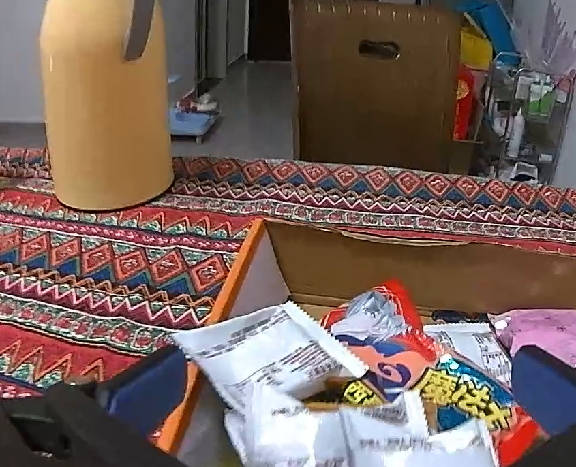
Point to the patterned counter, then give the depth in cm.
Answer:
(39,261), 42.4 cm

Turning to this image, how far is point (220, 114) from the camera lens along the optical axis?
3138 mm

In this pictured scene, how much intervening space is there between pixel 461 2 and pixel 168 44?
1717mm

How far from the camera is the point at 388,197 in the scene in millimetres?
547

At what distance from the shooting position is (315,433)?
0.192m

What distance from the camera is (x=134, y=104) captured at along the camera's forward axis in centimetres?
47.3

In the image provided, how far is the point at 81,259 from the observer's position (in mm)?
430

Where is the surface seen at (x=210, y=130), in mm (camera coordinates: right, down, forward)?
(-464, -602, 2938)

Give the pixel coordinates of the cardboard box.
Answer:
(455, 257)

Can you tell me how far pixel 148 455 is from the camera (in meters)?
0.073

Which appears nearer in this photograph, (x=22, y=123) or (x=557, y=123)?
(x=557, y=123)

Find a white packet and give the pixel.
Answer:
(359, 451)

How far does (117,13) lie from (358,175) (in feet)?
1.047

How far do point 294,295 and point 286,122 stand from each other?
2808 millimetres

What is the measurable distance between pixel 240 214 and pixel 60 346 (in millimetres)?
229

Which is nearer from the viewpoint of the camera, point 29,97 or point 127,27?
point 127,27

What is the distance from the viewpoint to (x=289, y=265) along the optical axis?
37.3cm

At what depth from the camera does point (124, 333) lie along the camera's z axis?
1.147 ft

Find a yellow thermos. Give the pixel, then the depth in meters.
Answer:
[103,70], 0.440 meters

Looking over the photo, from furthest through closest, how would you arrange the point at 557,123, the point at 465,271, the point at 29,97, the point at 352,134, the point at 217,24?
the point at 217,24, the point at 29,97, the point at 557,123, the point at 352,134, the point at 465,271

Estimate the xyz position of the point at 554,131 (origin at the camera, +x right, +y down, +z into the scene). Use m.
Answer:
(1.080, -0.422, 1.848)
